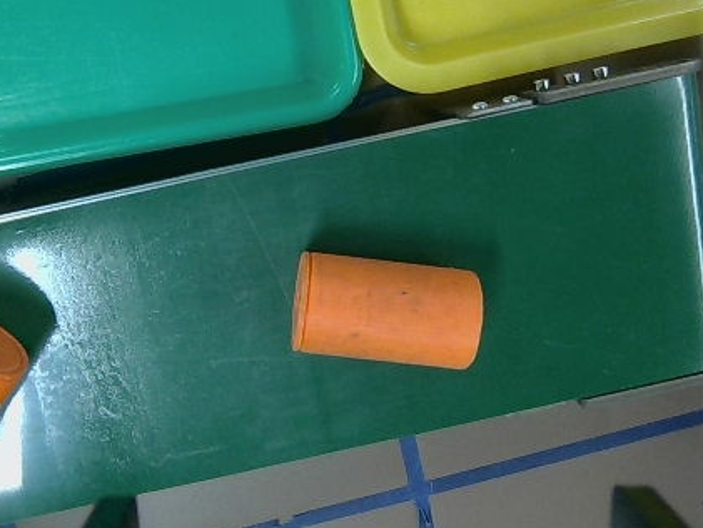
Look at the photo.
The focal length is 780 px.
Which of the spot at <528, 512> or the spot at <338, 236> is the shorter distance from the camera?
the spot at <338, 236>
The spot at <456, 69> is how far from the camera (m)?
0.392 m
Compare the depth of the spot at <466, 142> and the spot at <630, 450>; which is closer to the camera?
the spot at <466, 142>
the depth at the spot at <111, 273> (m)?
0.362 m
